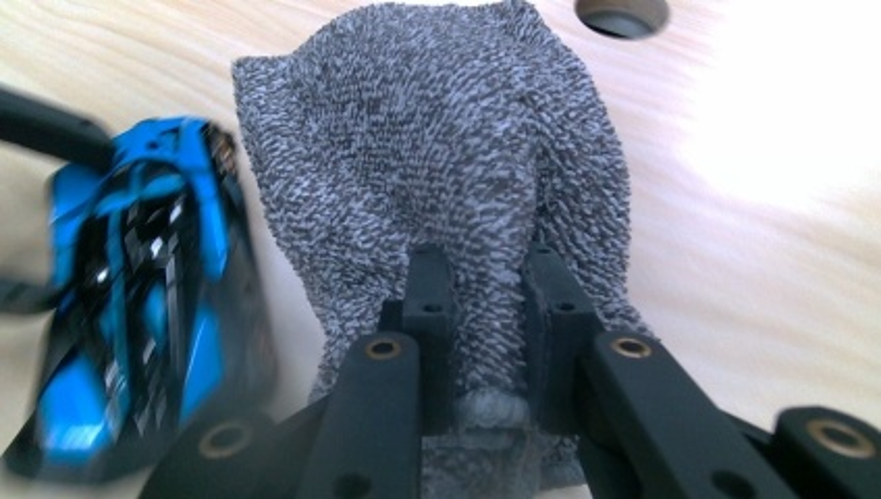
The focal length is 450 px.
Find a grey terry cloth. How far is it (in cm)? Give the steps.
Pixel: (429, 134)
Edge pixels: (307, 290), (625, 202)
Apparent span = sqrt((625 - 307)**2 + (290 - 202)**2) = 330 px
True span ~ 7.9 cm
Depth = focal length * true span / apparent span = 450 * 7.9 / 330 = 10.8 cm
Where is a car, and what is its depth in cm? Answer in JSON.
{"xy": [161, 356], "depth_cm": 13.5}
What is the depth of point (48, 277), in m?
0.183
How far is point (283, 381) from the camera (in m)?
0.158
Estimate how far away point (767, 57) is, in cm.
21.8
